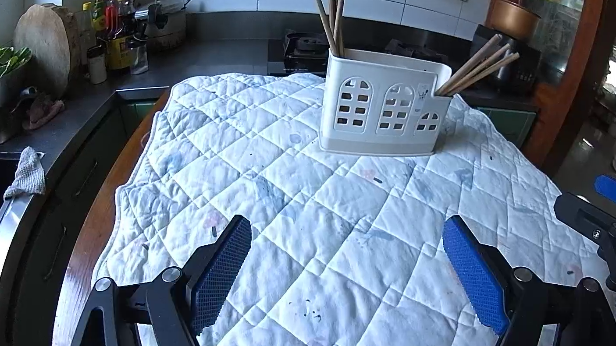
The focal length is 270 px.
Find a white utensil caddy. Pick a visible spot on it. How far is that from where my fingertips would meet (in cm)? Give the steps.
Where the fingertips would meet: at (346, 215), depth ≈ 13.1 cm
White utensil caddy: at (381, 106), depth ≈ 37.0 cm
Forward = object depth - fingertip depth = 37.0 - 13.1 = 23.9 cm
Right of the fingertips ≈ 4.8 cm
Down from the fingertips ≈ -8.9 cm
Distance = √(forward² + right² + down²) = √(23.9² + 4.8² + (-8.9)²) = 26.0 cm
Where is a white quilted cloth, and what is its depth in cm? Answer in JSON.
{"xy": [347, 317], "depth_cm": 20.0}
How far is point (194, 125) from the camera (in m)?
0.402
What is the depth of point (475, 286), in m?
0.075
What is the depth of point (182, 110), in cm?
41.3
